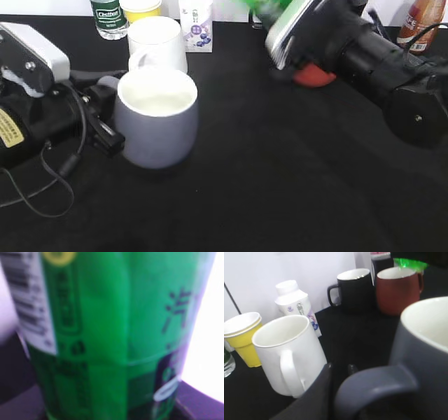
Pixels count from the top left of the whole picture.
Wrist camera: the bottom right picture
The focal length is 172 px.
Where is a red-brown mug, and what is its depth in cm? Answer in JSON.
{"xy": [397, 289], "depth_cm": 33.8}
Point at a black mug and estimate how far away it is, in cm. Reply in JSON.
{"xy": [358, 289], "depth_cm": 39.0}
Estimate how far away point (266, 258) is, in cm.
37.3
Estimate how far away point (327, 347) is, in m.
0.32
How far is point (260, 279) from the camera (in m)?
0.38
